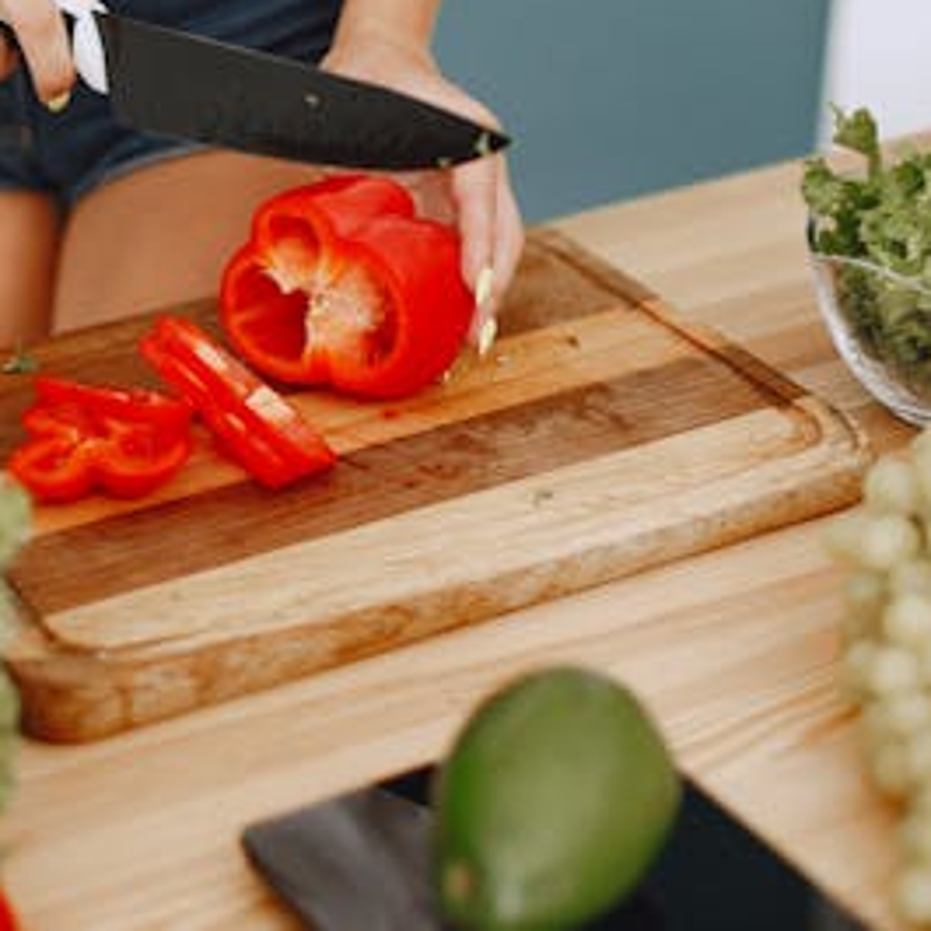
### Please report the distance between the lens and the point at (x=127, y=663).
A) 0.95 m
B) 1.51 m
A

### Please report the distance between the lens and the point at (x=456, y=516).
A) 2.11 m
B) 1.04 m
B

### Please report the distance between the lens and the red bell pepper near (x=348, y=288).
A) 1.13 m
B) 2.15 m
A

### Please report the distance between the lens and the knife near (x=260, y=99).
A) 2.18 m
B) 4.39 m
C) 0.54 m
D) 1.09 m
D

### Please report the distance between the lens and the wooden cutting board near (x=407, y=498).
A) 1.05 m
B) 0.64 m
A

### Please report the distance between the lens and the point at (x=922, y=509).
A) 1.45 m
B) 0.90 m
B

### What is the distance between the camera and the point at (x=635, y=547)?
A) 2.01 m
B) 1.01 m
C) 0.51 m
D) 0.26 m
B

